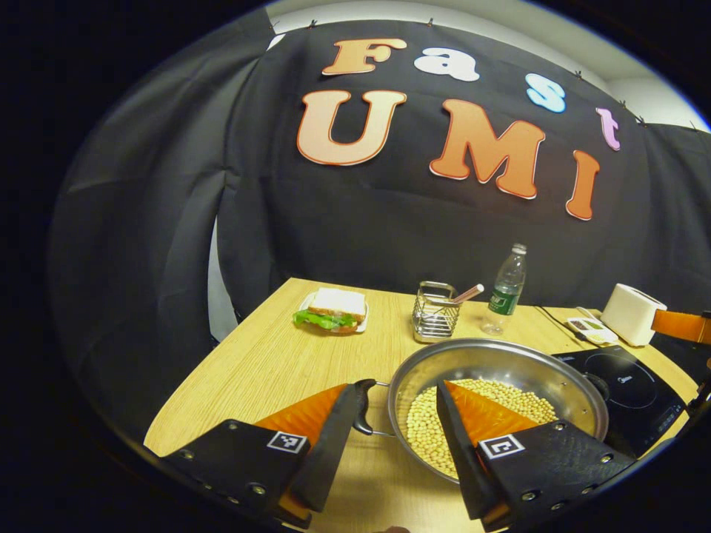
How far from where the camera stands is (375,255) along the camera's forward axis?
2.389ft

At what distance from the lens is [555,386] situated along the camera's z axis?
203 millimetres

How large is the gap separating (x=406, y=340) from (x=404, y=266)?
0.351 meters

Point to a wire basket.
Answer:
(434, 312)

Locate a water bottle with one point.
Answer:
(506, 290)

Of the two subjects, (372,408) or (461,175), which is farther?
(461,175)

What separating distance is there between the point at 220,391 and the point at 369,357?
241 mm

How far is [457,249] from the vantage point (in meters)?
0.682

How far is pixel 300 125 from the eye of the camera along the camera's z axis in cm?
60.3

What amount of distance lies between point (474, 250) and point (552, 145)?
1.736 ft

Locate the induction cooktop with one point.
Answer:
[628,389]

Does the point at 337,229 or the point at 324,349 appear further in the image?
the point at 337,229

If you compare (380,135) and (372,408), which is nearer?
(372,408)

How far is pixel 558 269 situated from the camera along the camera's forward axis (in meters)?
0.629

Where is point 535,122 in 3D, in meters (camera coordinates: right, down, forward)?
(0.563, -0.563, 0.470)

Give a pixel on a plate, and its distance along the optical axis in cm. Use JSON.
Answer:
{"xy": [363, 325], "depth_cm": 44.2}

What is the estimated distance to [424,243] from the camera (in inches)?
27.21

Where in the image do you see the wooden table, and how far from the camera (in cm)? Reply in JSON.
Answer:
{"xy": [258, 363], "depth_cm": 30.5}

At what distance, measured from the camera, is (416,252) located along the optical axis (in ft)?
2.314

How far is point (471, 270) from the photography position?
696mm

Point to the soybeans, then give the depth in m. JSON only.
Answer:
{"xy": [428, 429], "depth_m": 0.193}

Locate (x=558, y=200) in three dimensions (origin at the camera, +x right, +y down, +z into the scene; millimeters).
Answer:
(668, -266, 549)

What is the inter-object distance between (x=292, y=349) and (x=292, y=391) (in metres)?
0.098
